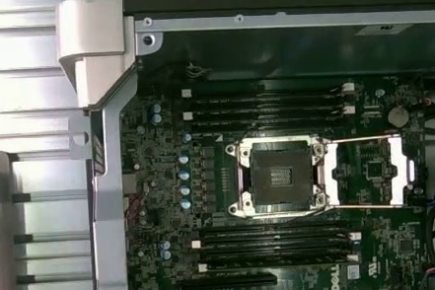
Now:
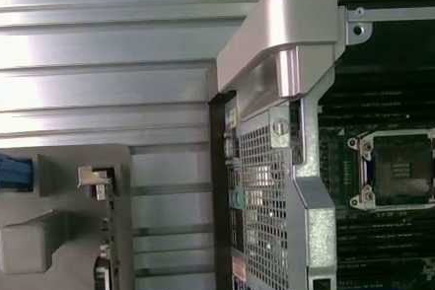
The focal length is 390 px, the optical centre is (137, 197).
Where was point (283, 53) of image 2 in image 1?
[77, 64]
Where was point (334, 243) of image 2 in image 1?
[124, 256]
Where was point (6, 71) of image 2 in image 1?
out of view
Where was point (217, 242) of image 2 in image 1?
hidden
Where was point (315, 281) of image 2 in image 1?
out of view
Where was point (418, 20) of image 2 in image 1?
[210, 30]
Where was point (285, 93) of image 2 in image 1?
[80, 104]
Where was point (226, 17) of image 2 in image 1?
hidden
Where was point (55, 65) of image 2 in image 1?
out of view
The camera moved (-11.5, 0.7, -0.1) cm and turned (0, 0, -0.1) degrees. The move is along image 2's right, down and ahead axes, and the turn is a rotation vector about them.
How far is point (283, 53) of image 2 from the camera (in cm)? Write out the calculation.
Match in image 1: (77, 64)
Lens distortion: small
Without the rotation = (77, 64) rotated by (0, 0, 0.1) degrees = (77, 64)
Shift in x = 77 - 283 = -206 px
Pixels from centre = 77 - 137 = -60 px
Depth = (focal length · move right - pixels from centre · move ahead) / shift = (390 · (-11.5) - (-60) · (-0.1)) / (-206) = (-4485 - 6) / (-206) = -4491 / (-206) = 21.8 cm
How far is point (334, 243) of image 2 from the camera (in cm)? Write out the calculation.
Match in image 1: (124, 256)
Lens distortion: small
Without the rotation = (124, 256) rotated by (0, 0, 0.1) degrees = (124, 256)
Shift in x = 124 - 334 = -210 px
Pixels from centre = 124 - 137 = -13 px
Depth = (focal length · move right - pixels from centre · move ahead) / shift = (390 · (-11.5) - (-13) · (-0.1)) / (-210) = (-4485 - 1.3) / (-210) = -4486.3 / (-210) = 21.4 cm
